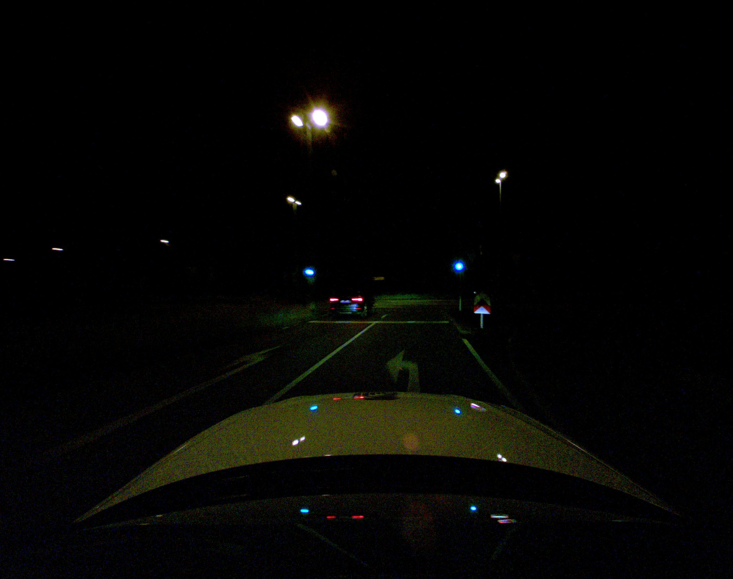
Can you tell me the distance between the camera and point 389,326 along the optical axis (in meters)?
10.9

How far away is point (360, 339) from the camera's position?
8.21 meters

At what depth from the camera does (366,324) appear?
11446mm

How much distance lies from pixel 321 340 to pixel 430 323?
205 inches

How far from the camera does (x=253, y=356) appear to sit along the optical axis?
608 centimetres

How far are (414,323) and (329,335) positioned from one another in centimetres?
412

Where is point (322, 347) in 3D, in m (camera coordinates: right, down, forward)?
(-1.27, 1.52, 7.10)

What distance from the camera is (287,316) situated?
35.9 ft

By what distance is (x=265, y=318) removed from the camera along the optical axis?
990 cm

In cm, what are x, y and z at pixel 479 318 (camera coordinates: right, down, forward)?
(456, 130, 1163)

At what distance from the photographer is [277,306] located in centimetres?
1131

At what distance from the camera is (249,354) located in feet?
20.5

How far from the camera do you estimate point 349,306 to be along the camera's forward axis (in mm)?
13437

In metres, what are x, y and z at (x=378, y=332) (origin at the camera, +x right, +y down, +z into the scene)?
(0.23, 1.52, 9.48)

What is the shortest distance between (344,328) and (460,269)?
32589mm
